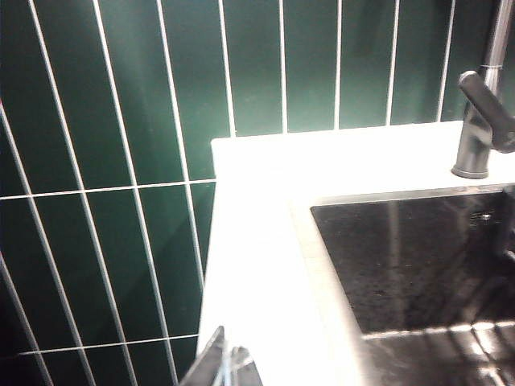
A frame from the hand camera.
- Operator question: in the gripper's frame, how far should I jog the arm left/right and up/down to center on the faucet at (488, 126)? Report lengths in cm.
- 26.4 cm to the right / 5.7 cm down
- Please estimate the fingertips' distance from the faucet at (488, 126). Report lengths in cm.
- roughly 43.8 cm
